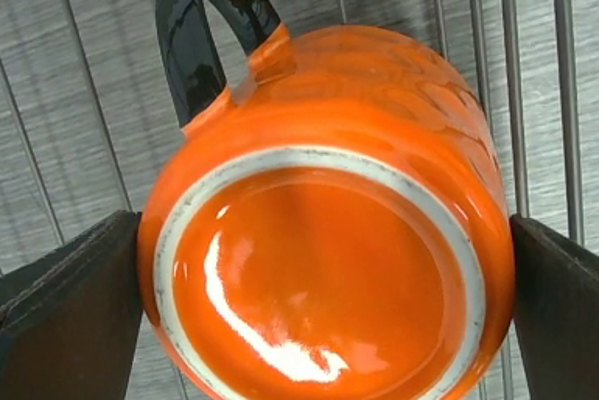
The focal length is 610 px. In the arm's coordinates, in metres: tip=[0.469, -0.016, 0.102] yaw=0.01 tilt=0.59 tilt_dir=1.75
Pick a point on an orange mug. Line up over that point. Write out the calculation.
Orange mug: pixel (325, 249)
Where the gripper would land: (328, 227)
Gap right in the image: about 0.003 m
Gap up in the image: about 0.007 m (measured parallel to the ground, though from here the point appears below the landing spot)
Image right, in the arm's axes = (cos(yaw), sin(yaw)) = (cos(0.01), sin(0.01)) = (1.000, 0.010)
Image up, in the arm's axes = (-sin(yaw), cos(yaw)) = (-0.010, 1.000)
Move = gap right * image right + gap up * image up = 0.003 * (1.000, 0.010) + 0.007 * (-0.010, 1.000) = (0.003, 0.007) m
New position = tip + move = (0.469, -0.016) + (0.003, 0.007) = (0.472, -0.009) m
Distance to move = sqrt(0.003^2 + 0.007^2) = 0.008 m
Lined up before the move (within 0.02 m)? 0.008 < 0.02, so yes
